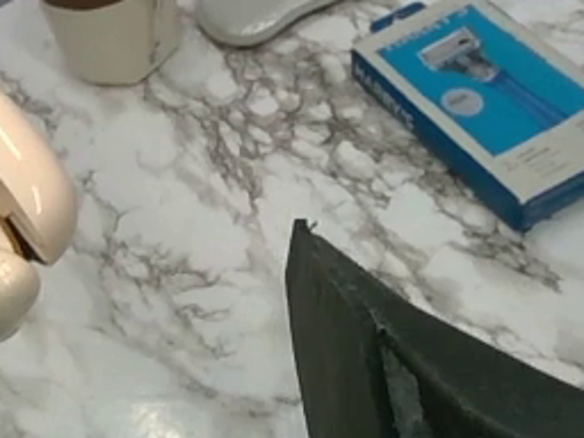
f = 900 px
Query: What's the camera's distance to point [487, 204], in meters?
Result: 0.635 m.
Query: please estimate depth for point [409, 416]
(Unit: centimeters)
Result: 8.8 cm.
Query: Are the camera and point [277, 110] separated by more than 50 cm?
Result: Yes.
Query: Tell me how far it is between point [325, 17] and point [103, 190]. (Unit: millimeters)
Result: 250 mm.
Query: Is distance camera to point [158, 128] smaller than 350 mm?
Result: No.
